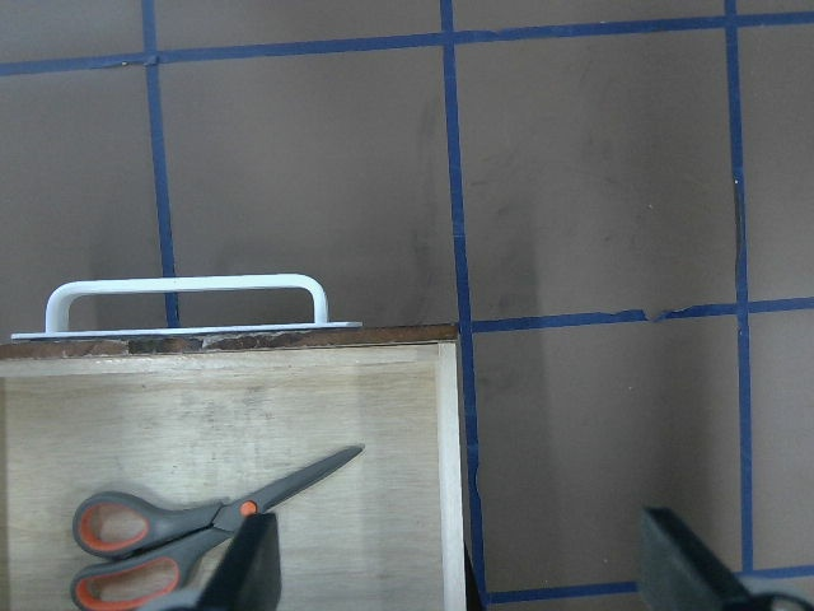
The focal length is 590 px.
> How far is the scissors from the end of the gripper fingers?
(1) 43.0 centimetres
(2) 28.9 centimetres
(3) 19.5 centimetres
2
